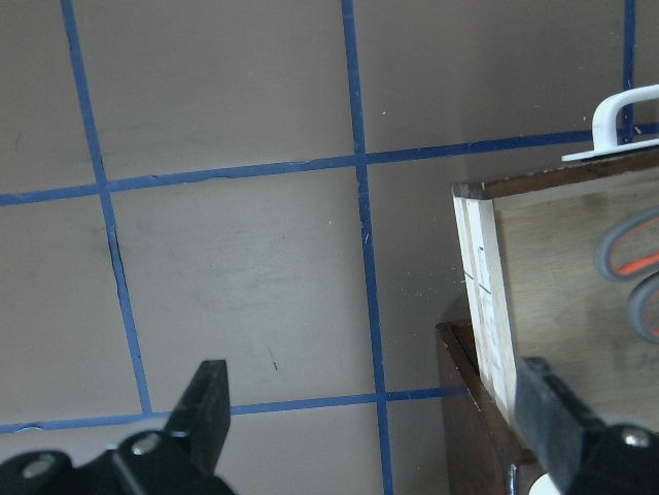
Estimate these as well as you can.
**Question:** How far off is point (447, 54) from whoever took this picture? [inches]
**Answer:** It's 16.3 inches away.

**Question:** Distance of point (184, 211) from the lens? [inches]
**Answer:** Somewhere near 17.4 inches.

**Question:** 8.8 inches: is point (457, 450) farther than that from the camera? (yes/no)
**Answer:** Yes.

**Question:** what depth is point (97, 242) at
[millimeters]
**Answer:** Looks like 448 millimeters.

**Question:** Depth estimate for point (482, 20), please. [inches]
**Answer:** Roughly 16.0 inches from the viewpoint.

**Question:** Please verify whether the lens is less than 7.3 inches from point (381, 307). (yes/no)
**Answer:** No.

